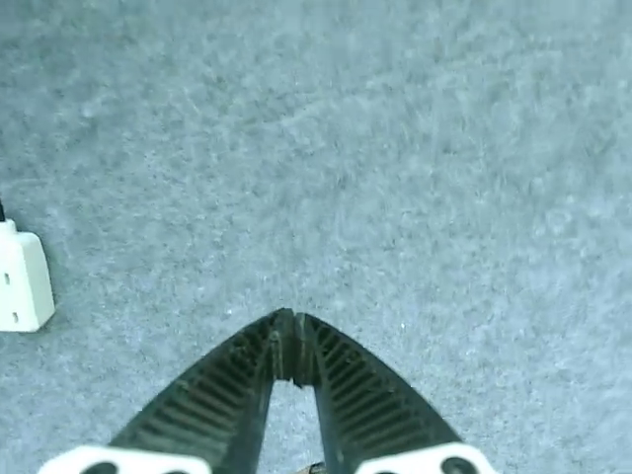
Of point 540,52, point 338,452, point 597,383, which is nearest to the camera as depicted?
point 338,452

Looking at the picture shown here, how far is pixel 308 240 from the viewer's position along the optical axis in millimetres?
229

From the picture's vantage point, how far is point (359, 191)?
8.69 inches

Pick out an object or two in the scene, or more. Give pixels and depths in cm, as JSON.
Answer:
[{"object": "socket", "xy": [22, 287], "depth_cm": 21.7}]

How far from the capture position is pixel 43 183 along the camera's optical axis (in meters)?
0.223

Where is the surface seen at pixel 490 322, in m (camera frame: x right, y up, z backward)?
(0.088, -0.045, -0.240)

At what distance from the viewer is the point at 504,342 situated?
9.60 inches

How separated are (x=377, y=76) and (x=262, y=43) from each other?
5.5 centimetres

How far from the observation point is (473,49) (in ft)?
0.665

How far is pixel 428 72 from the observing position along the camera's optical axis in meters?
0.206

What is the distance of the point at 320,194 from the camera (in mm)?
222

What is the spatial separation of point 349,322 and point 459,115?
0.120m

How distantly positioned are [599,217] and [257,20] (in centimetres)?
19.0

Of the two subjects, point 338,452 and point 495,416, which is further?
point 495,416

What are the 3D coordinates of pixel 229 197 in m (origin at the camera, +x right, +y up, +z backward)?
(-0.049, 0.020, -0.223)

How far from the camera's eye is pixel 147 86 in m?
0.210

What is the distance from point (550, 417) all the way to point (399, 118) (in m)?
0.192

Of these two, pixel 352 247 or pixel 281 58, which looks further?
pixel 352 247
